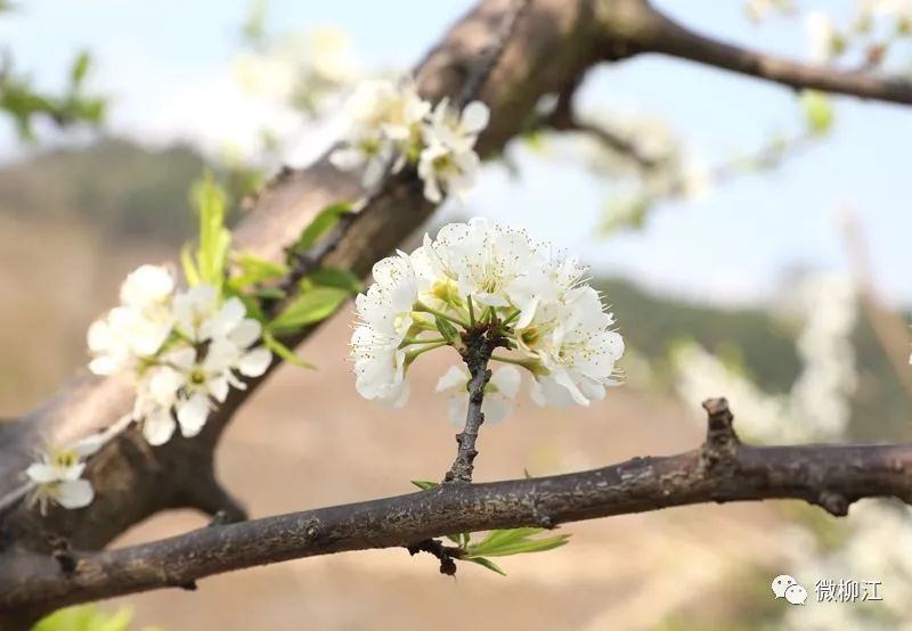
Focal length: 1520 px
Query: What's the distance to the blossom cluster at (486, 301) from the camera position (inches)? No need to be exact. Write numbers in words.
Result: ten inches
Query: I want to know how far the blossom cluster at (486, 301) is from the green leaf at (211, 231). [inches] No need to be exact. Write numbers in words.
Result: six inches
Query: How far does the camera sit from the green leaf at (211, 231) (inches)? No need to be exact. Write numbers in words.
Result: sixteen inches
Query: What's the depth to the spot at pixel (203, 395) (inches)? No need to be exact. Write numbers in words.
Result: fourteen inches
